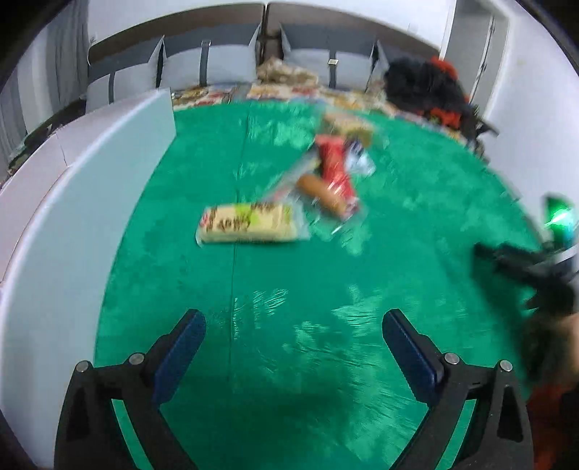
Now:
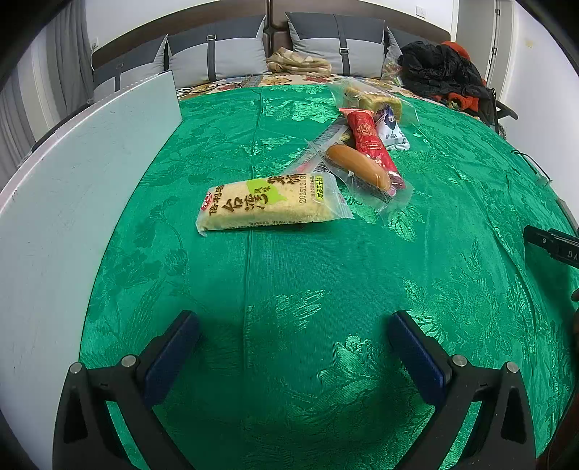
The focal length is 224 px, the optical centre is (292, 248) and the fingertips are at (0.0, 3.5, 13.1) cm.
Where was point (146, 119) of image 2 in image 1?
[148, 137]
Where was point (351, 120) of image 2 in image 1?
[322, 151]
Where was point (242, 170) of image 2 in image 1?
[230, 192]
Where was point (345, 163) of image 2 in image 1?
[311, 192]
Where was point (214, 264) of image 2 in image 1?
[209, 268]
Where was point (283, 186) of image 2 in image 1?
[261, 213]
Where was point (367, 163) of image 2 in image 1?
[328, 194]
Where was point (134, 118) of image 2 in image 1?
[139, 137]
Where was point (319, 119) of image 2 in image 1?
[297, 143]
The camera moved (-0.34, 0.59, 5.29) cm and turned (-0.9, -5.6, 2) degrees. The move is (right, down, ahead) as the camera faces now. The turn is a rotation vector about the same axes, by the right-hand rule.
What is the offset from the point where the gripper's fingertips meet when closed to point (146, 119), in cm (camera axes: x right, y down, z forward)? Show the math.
In image 1: (148, 137)
Lens distortion: too large to triangulate
Depth by eye ≈ 19.0 cm
Right of the camera ≈ -17.4 cm
Down from the camera ≈ -15.3 cm
Offset = (right, down, depth) - fingertips = (-17.4, -15.3, 19.0) - (0.0, 3.5, 13.1) = (-17.4, -18.8, 5.9) cm
Is that point where the fingertips would close? no
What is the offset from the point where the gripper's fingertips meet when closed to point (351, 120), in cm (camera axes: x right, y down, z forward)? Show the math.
In image 1: (322, 151)
Lens distortion: too large to triangulate
Depth by eye ≈ 21.2 cm
Right of the camera ≈ 6.6 cm
Down from the camera ≈ -14.1 cm
Offset = (right, down, depth) - fingertips = (6.6, -14.1, 21.2) - (0.0, 3.5, 13.1) = (6.6, -17.6, 8.1) cm
Is that point where the fingertips would close? no
